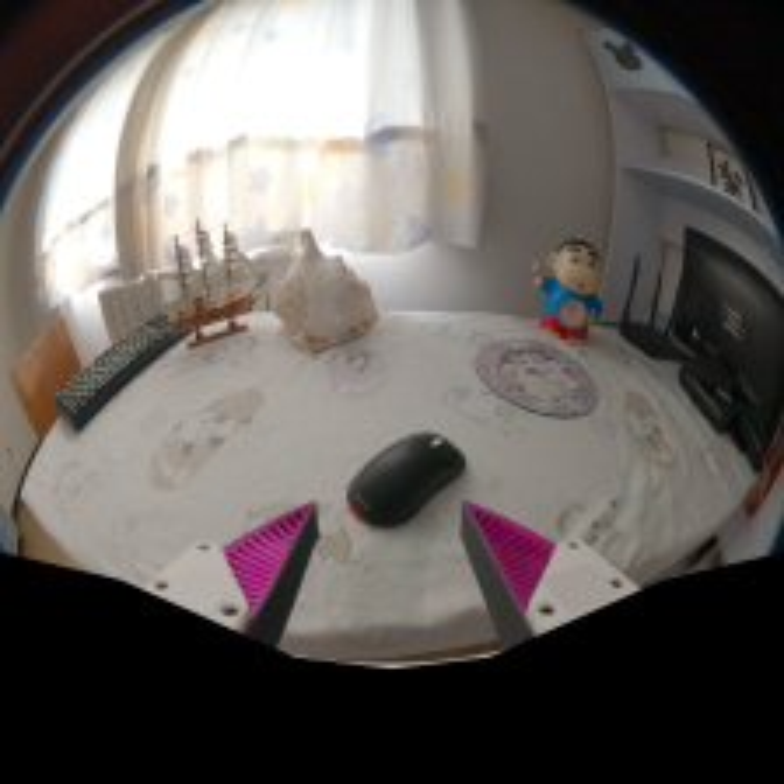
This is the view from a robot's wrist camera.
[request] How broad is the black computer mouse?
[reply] 2.4 inches
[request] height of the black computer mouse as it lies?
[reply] 1.2 inches
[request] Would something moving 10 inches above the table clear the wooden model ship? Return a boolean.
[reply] true
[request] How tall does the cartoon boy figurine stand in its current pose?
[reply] 8.0 inches
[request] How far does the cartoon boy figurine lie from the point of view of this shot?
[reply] 20.5 inches
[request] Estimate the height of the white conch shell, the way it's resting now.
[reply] 5.7 inches
